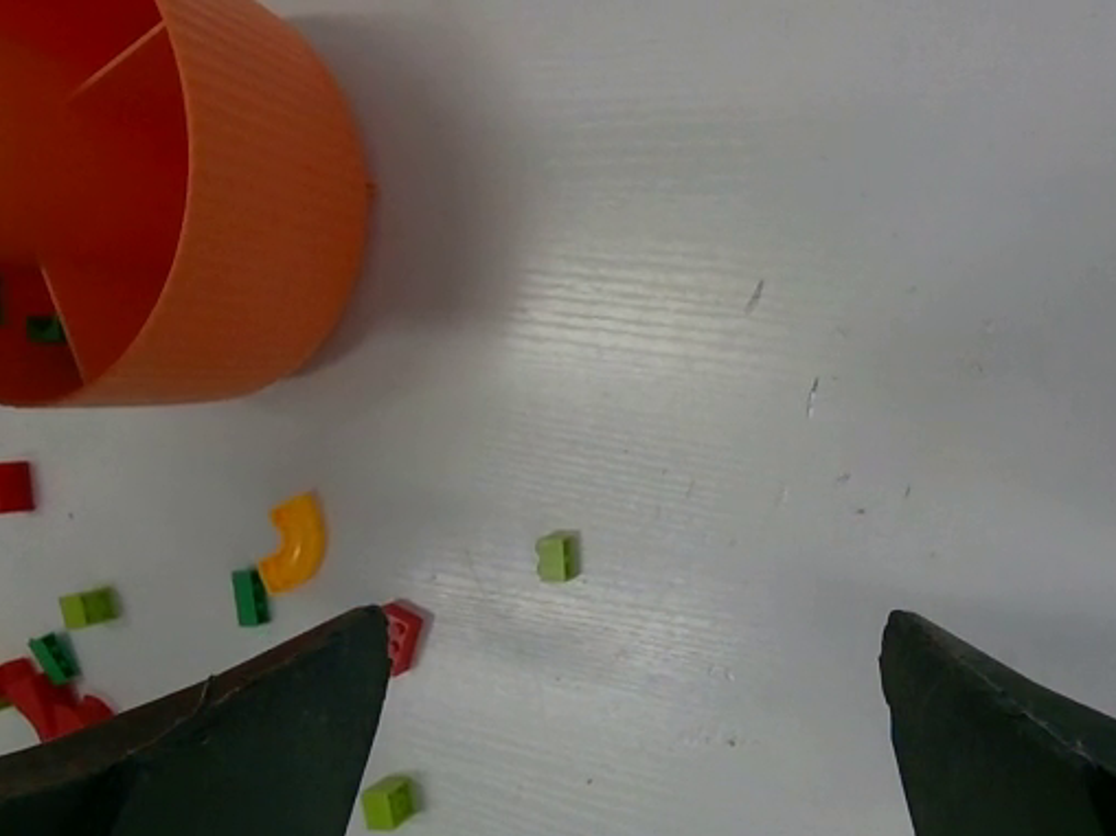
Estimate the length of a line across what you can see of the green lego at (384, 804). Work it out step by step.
Physical span ≈ 2.2 cm
Opposite edges: (364, 811), (418, 793)
Span in pixels = sqrt((418 - 364)^2 + (811 - 793)^2) = 57 px
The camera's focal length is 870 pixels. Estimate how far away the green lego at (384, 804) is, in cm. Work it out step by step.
Distance = focal length * physical span / span in pixels = 870 * 2.2 / 57 = 33.6 cm
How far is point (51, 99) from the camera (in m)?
0.234
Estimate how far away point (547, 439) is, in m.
0.308
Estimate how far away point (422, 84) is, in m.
0.306
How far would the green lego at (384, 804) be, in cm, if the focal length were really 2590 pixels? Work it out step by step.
Distance = focal length * physical span / span in pixels = 2590 * 2.2 / 57 = 100.0 cm
